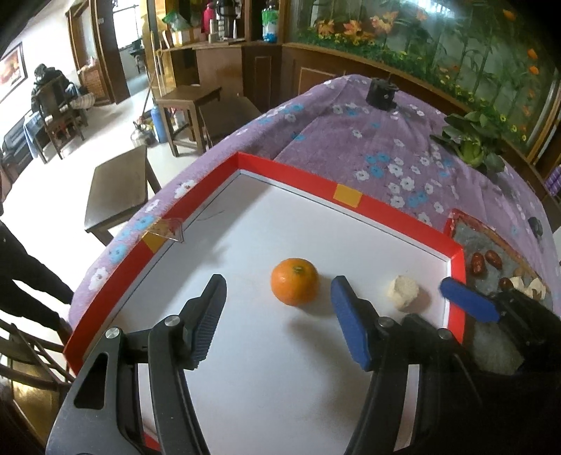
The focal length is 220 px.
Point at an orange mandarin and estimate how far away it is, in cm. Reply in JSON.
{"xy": [295, 281], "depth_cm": 13.1}
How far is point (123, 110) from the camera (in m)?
2.018
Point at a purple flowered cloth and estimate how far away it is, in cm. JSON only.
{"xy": [386, 147], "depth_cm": 29.3}
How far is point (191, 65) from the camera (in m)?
1.431
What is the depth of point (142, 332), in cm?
7.0
